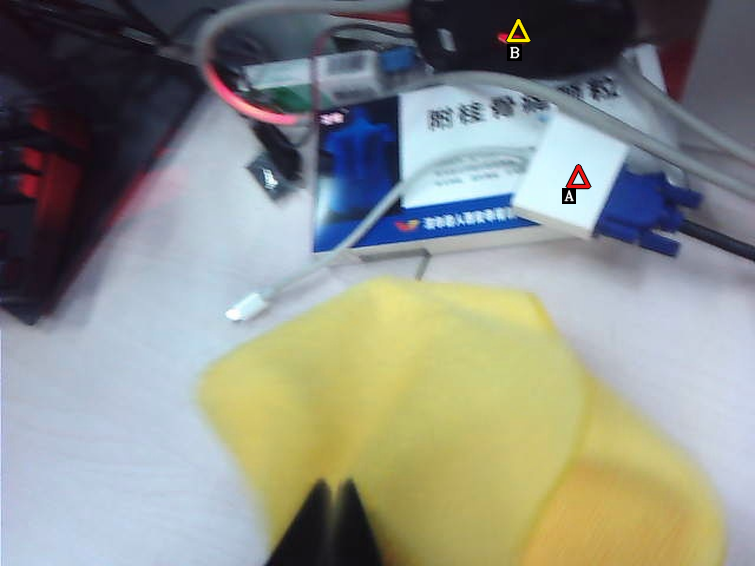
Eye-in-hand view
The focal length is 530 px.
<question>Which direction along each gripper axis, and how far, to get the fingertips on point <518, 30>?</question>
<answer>7.1cm right, 4.8cm up and 23.3cm forward</answer>
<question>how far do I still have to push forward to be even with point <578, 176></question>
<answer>18.4cm</answer>
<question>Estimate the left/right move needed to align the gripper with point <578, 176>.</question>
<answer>9.7cm right</answer>
